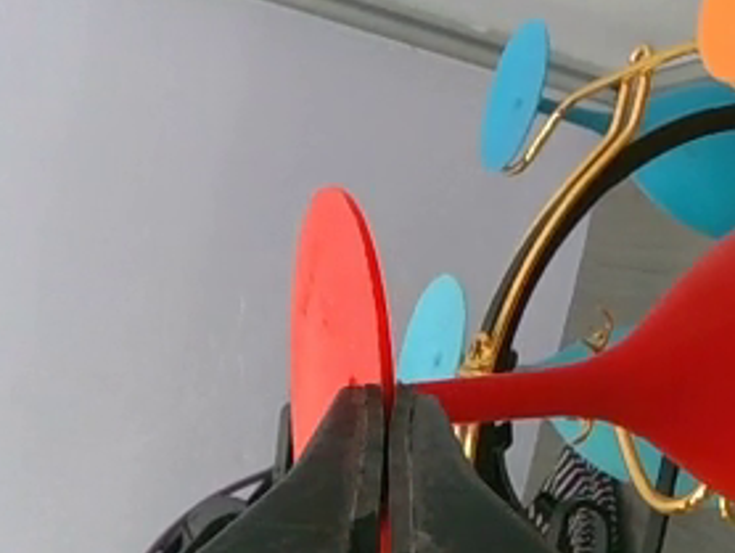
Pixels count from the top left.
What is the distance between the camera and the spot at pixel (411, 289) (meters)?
The depth is 1.021 m.

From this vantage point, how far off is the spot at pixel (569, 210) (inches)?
About 14.8 in.

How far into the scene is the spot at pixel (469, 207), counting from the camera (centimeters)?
Roughly 102.7 cm.

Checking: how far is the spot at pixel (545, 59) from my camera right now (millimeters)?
Around 456 mm.

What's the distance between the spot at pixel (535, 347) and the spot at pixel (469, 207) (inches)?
Straight line: 6.0 in.

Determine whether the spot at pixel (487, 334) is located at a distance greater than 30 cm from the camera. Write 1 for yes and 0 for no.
1

